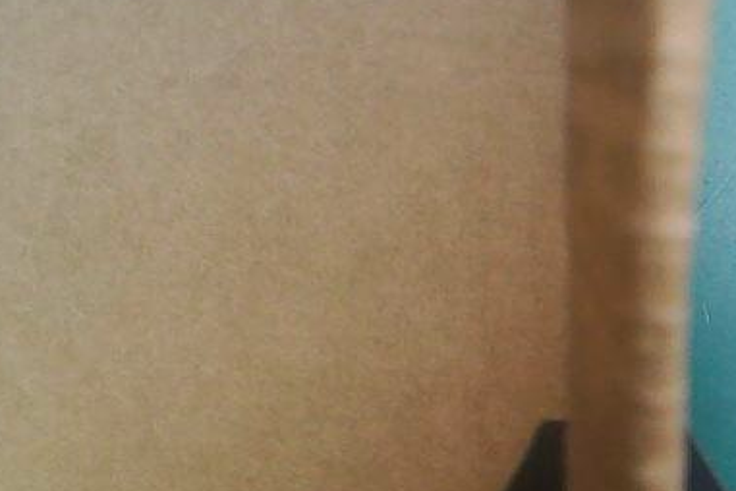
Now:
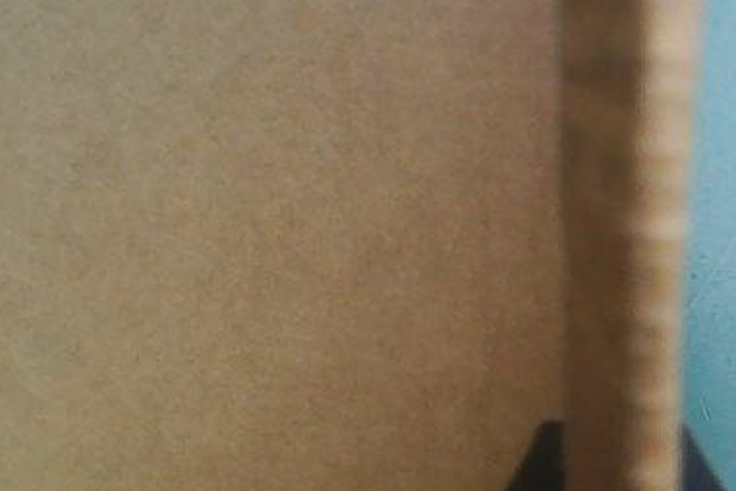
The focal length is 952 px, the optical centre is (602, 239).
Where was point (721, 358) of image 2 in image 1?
[727, 264]
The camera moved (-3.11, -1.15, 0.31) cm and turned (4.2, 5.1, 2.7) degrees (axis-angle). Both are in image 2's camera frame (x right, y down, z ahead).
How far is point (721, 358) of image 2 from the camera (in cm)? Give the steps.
In image 1: (727, 264)
Lens distortion: small
Without the rotation = (727, 264) rotated by (-4.2, -5.1, -2.7) degrees = (645, 330)
Disparity in x = 645 - 721 = -76 px
Pixels from centre = 645 - 602 = 43 px
Depth = (focal length × move right - pixels from centre × move ahead) / disparity = (952 × (-3.11) - 43 × 0.31) / (-76) = (-2960.72 - 13.33) / (-76) = -2974.05 / (-76) = 39.1 cm
